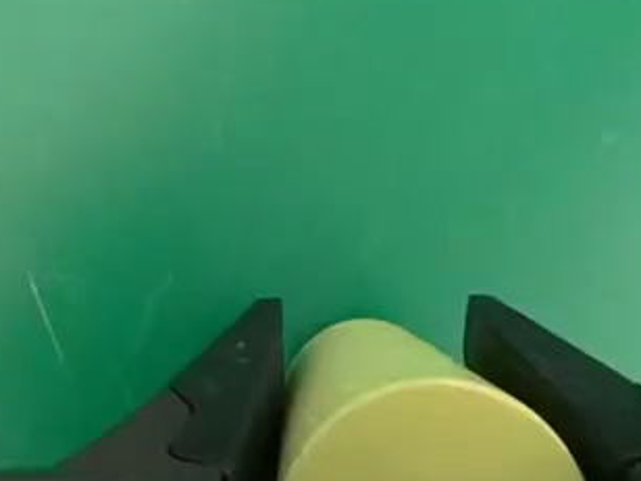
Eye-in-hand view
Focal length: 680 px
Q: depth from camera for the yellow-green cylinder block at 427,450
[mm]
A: about 66 mm
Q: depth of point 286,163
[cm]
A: about 12.9 cm
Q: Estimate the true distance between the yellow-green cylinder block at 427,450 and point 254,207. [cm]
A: about 7.0 cm
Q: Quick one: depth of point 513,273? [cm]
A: about 14.4 cm
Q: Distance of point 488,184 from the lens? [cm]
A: about 14.2 cm
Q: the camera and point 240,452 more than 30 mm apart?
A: yes
